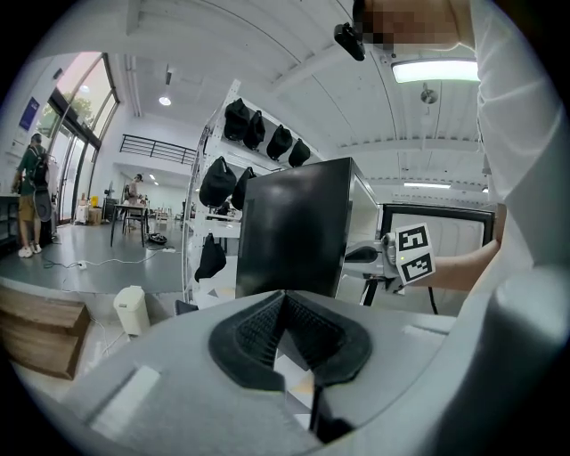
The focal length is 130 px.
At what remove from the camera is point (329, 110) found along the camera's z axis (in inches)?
69.56

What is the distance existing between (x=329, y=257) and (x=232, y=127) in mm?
817

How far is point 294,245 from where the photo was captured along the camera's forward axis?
11.06 inches

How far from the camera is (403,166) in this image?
9.005ft

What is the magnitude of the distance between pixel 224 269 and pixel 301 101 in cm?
250.0

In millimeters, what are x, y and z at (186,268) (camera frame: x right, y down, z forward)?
(-888, 378, 1033)

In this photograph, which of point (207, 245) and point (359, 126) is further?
point (359, 126)

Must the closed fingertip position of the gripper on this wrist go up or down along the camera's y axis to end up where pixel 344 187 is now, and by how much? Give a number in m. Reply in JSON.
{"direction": "up", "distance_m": 0.120}

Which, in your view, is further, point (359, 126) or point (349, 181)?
point (359, 126)

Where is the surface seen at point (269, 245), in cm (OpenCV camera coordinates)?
(-3.9, 4.7, 33.6)

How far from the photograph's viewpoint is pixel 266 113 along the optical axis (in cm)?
80.7

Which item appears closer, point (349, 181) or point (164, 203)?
point (349, 181)

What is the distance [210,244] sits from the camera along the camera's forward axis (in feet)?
2.136

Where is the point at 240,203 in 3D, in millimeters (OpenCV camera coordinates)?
(-259, -136, 752)

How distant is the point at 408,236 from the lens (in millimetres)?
191

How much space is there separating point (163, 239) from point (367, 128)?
459.0 cm

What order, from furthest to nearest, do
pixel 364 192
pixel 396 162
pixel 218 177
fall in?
1. pixel 396 162
2. pixel 218 177
3. pixel 364 192

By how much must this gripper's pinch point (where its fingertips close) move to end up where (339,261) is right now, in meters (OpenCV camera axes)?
(0.085, 0.005, 0.105)

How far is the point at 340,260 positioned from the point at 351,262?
6.9 cm

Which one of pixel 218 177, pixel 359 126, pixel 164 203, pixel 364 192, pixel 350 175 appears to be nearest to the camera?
pixel 350 175

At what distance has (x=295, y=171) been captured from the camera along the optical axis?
0.290m

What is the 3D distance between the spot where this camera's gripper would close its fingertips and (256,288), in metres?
0.296

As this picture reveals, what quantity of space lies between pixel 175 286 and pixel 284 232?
1625mm

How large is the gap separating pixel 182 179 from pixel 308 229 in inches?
226.61

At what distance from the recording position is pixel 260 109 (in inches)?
30.16

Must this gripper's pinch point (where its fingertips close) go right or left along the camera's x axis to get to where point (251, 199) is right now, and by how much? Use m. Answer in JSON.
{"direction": "left", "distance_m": 0.111}

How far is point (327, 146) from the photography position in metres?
2.696
